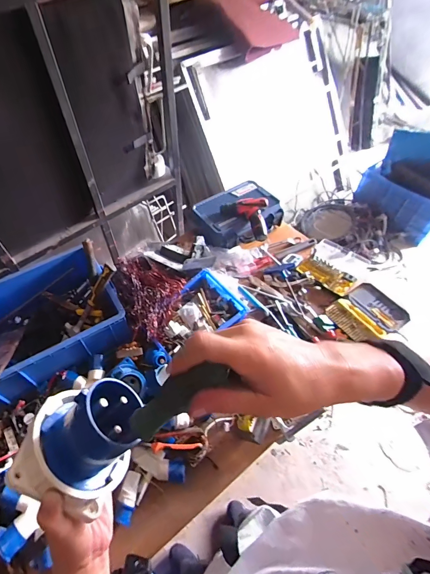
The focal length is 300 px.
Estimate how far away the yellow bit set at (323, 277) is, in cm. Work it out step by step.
Endpoints: (303, 261), (350, 290)
Real size ≈ 20.9 cm
Size in pixels = √((350 − 303)² + (290 − 261)²) = 55 px
Depth = focal length × real size / size in pixels = 300 × 20.9 / 55 = 114.0 cm
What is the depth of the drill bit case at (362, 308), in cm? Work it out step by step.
Endpoints: (354, 287), (396, 332)
Real size ≈ 21.9 cm
Size in pixels = √((396 − 354)² + (332 − 287)²) = 62 px
Depth = focal length × real size / size in pixels = 300 × 21.9 / 62 = 106.0 cm
